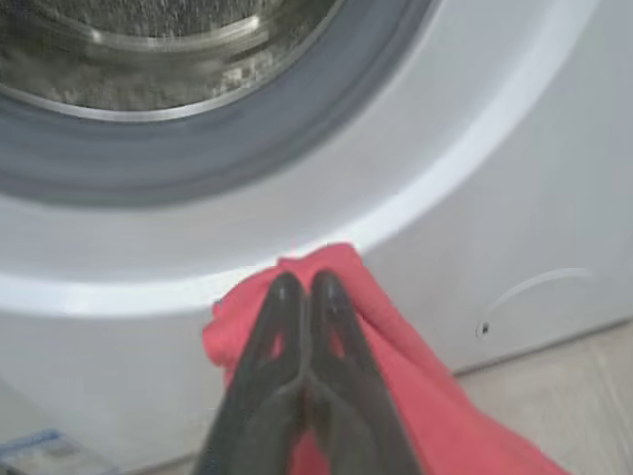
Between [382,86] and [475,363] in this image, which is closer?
[382,86]

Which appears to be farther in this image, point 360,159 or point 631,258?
point 631,258

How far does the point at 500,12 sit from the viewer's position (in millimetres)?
280

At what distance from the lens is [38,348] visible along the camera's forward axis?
0.38 meters

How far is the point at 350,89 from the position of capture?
0.30 m

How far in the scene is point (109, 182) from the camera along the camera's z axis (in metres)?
0.31

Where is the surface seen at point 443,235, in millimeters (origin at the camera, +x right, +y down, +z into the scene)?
(86, -1, 373)

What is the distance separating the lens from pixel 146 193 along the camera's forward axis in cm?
32.0

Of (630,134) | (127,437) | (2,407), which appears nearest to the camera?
(630,134)

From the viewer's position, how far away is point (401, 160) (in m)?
0.34

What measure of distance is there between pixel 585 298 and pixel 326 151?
0.936 ft

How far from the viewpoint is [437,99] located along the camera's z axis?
31.4 cm

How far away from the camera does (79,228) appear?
1.086 ft

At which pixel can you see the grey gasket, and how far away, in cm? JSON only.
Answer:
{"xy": [238, 161], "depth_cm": 32.1}

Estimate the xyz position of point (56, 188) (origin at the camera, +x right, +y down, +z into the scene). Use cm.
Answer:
(-14.4, -2.7, 30.4)

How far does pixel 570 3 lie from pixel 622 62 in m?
0.05

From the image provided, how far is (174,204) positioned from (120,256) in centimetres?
5.4

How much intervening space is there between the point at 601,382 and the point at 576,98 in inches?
12.49
